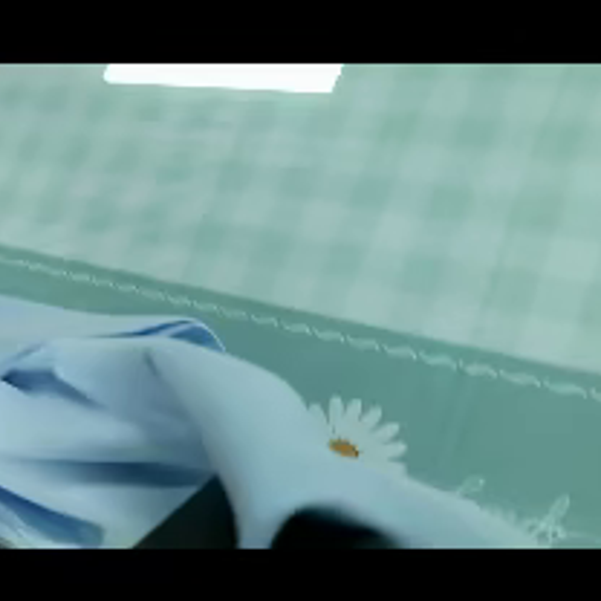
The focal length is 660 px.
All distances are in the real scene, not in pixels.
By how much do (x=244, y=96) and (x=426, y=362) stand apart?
0.377m

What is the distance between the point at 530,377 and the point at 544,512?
0.107 meters

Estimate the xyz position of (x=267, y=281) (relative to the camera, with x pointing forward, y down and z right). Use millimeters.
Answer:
(669, -19, -34)

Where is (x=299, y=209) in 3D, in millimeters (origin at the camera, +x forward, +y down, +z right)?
(688, -93, -2)

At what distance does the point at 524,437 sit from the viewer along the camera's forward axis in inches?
20.98

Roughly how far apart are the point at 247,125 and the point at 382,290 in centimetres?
26.0

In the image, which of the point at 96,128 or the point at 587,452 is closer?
the point at 587,452

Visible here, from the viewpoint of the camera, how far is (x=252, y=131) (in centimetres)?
74.3

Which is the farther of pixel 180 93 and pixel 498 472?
pixel 180 93

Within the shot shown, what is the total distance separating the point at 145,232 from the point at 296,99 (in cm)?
22.0

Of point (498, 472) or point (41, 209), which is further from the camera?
point (41, 209)

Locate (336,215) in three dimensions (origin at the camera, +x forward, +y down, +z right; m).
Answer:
(0.671, -0.085, 0.035)

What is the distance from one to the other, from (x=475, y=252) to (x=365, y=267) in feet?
0.326

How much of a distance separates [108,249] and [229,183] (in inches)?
6.31

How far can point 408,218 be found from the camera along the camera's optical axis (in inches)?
25.37

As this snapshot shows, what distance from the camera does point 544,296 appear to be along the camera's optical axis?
0.576m

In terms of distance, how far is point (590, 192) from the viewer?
600 mm

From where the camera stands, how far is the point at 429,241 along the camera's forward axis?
24.79 inches

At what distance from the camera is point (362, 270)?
64.0 cm

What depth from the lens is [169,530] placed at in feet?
0.438

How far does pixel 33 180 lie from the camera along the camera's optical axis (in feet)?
2.720
